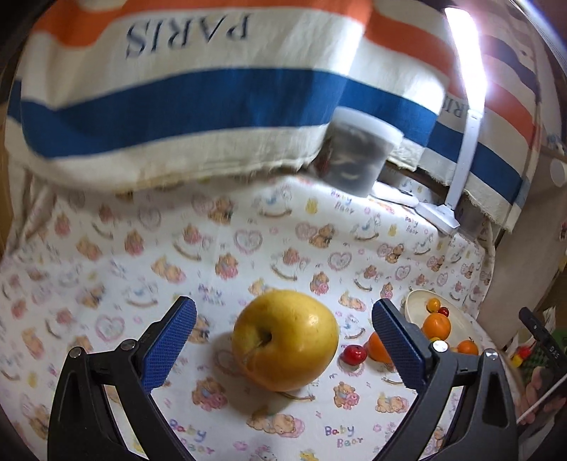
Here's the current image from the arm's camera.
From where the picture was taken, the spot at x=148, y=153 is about 164 mm away.
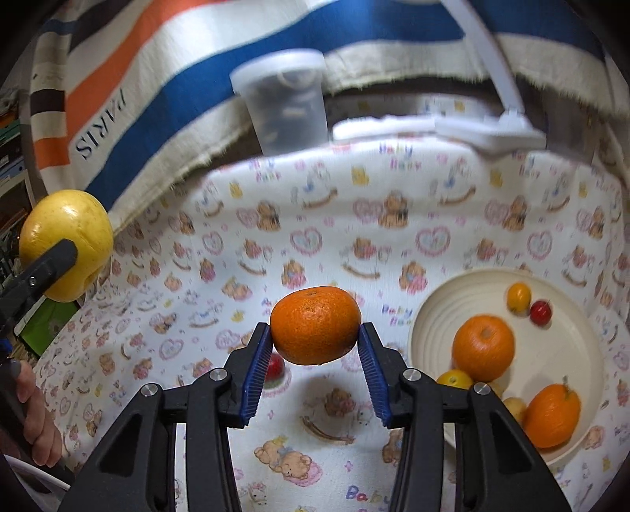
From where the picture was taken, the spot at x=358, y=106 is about 267 mm away.
